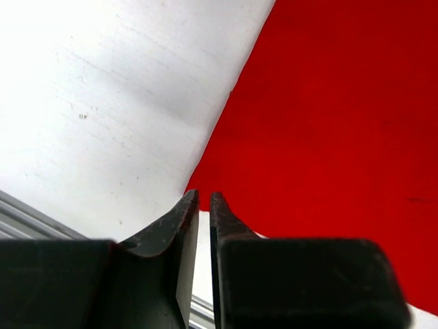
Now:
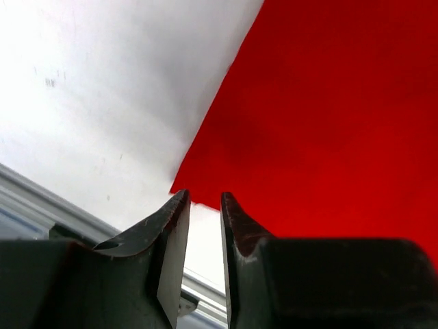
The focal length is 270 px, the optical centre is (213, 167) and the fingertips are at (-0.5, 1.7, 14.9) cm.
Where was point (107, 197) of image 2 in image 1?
[119, 222]
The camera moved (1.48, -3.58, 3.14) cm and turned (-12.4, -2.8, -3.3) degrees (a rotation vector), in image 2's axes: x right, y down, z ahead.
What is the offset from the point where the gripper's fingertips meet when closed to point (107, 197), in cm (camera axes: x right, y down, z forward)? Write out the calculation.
In image 1: (119, 222)
Lens distortion: small
Corrected for the turn = (119, 222) rotated by (12.4, 2.8, 3.3) degrees = (134, 158)
Disparity in y = 158 - 197 = -39 px
Pixels from centre = 158 - 167 = -9 px
Depth = (focal length * move down - pixels from centre * move ahead) / disparity = (270 * (-3.58) - (-9) * 3.14) / (-39) = (-966.6 - (-28.26)) / (-39) = -938.34 / (-39) = 24.1 cm
Right of the camera = (x - centre x) * depth / focal length = (107 - 213) * 24.1 / 270 = -9.5 cm
Down from the camera = (y - centre y) * depth / focal length = (197 - 167) * 24.1 / 270 = 2.7 cm
Offset = (right, down, depth) - fingertips = (-9.5, 2.7, 24.1) - (-0.5, 1.7, 14.9) = (-9.0, 1.0, 9.2) cm
Between the fingers? no
